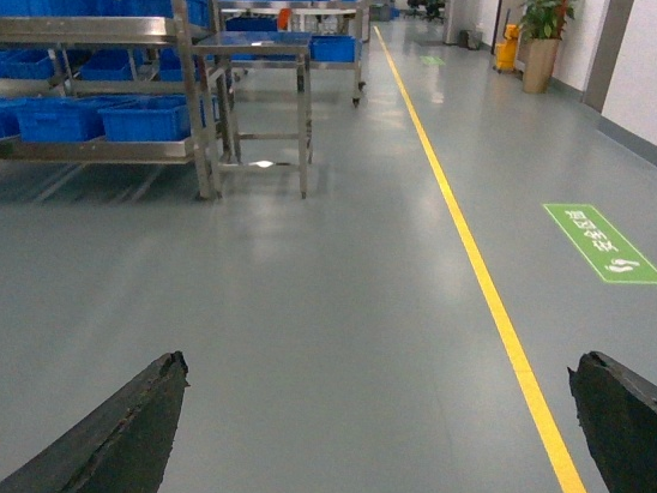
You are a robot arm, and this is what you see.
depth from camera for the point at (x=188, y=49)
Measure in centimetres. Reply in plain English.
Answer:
The camera's distance to the point at (x=188, y=49) comes out to 223cm.
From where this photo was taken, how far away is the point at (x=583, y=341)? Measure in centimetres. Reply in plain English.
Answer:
In camera coordinates, the point at (x=583, y=341) has a depth of 161cm.
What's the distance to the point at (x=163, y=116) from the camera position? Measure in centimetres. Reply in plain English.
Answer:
The point at (x=163, y=116) is at a depth of 229cm.
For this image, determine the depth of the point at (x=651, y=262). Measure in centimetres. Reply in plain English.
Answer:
The distance between the lens and the point at (x=651, y=262) is 206cm.
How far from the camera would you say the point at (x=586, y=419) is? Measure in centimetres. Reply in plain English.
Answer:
From where the picture was taken, the point at (x=586, y=419) is about 10cm away.
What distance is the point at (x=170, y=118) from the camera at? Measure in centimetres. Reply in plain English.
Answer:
From where the picture was taken, the point at (x=170, y=118) is about 229cm away.
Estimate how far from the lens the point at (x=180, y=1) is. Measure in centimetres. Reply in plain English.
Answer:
The point at (x=180, y=1) sits 213cm from the camera.
